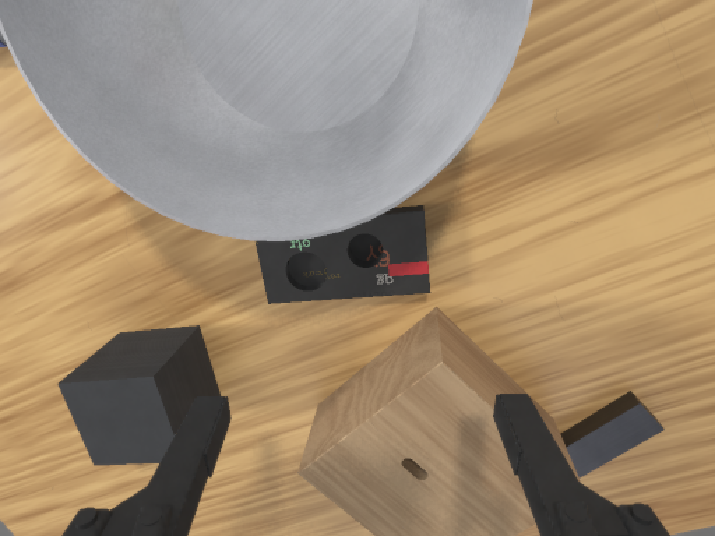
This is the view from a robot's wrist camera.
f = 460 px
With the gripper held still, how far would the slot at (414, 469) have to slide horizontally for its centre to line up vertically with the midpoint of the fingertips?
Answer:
6.9 centimetres
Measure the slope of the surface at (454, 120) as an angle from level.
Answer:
74 deg
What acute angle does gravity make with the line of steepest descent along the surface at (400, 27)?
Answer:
90 deg
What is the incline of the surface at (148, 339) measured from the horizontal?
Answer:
90 deg
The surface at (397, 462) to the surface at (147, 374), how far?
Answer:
12.1 centimetres
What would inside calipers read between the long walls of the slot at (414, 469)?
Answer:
0.6 centimetres
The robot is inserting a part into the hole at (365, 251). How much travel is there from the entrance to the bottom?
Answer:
1.0 centimetres
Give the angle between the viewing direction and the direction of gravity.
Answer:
22 deg
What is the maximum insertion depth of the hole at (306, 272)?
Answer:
0.6 centimetres
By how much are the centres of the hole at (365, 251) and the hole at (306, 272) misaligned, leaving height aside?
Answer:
3.1 centimetres
